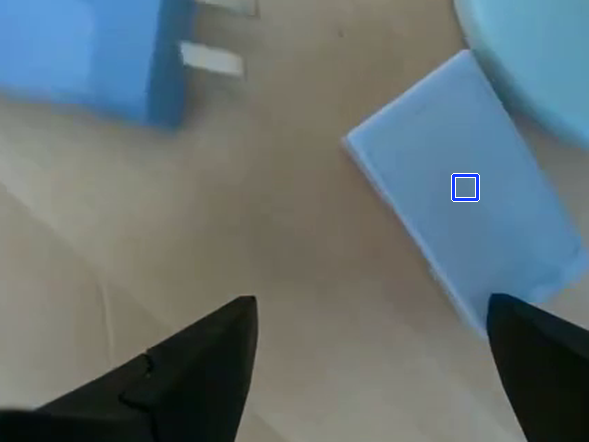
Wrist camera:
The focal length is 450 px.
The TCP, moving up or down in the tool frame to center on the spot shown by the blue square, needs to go 1.2 in up.
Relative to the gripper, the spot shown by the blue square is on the right.
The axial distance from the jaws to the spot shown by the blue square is 0.3 in.
